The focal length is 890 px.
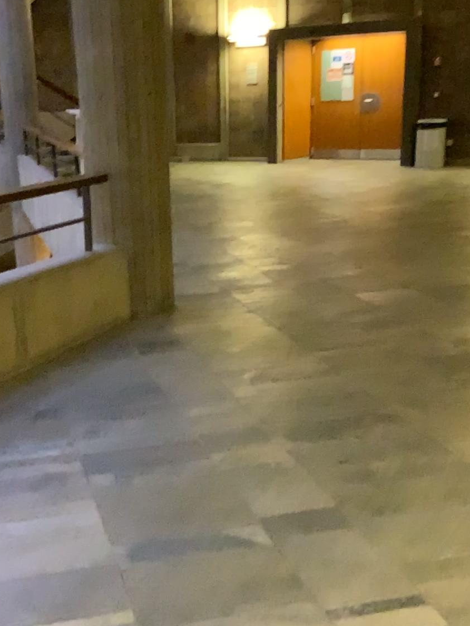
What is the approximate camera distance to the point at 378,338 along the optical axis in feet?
16.2

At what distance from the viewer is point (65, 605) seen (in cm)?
247

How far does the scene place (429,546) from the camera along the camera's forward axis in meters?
2.78

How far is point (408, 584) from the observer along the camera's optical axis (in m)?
2.57

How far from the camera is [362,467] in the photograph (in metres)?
3.37

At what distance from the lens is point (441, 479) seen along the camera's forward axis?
128 inches

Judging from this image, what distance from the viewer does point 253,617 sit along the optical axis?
7.91 ft

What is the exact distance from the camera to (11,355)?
176 inches

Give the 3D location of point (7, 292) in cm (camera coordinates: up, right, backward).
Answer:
(10, -115, -444)

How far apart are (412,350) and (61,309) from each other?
191 centimetres

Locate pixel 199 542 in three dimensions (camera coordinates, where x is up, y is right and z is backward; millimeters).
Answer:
(-735, -113, -2819)

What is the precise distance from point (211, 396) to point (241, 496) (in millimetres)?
1022

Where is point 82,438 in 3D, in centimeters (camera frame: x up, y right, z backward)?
(-52, -63, -366)

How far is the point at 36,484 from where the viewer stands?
324cm
